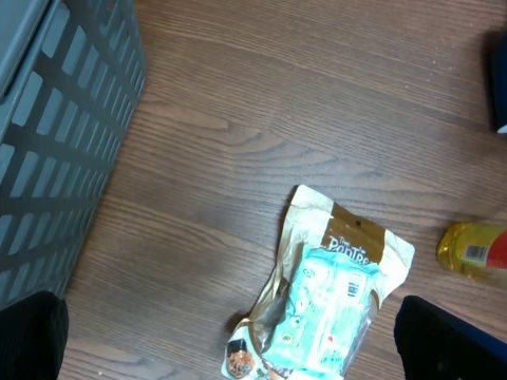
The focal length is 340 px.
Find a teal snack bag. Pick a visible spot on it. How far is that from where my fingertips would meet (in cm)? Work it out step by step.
Where the fingertips would meet: pixel (221, 312), depth ≈ 9.5 cm
Teal snack bag: pixel (344, 259), depth ≈ 34.9 cm
Forward = object depth − fingertip depth = 34.9 − 9.5 = 25.4 cm
Right of the fingertips ≈ 12.3 cm
Down from the fingertips ≈ 3.6 cm
Distance = √(forward² + right² + down²) = √(25.4² + 12.3² + 3.6²) = 28.5 cm
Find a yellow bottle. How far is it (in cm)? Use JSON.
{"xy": [506, 257], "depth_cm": 30.9}
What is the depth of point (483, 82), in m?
0.405
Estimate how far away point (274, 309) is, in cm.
36.8
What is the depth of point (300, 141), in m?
0.399
